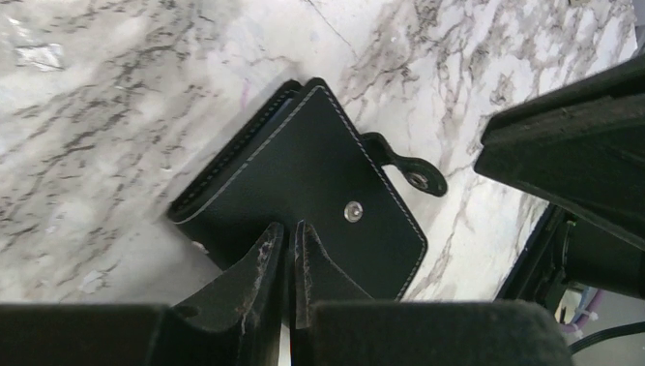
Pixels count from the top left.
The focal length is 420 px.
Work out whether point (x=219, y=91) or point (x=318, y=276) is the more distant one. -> point (x=219, y=91)
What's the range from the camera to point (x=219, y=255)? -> 0.143 m
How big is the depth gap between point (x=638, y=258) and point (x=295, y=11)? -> 0.141 m
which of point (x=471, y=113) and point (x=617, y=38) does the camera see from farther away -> point (x=617, y=38)
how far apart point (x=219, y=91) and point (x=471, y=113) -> 0.171 m
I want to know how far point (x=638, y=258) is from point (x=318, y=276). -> 0.318 m
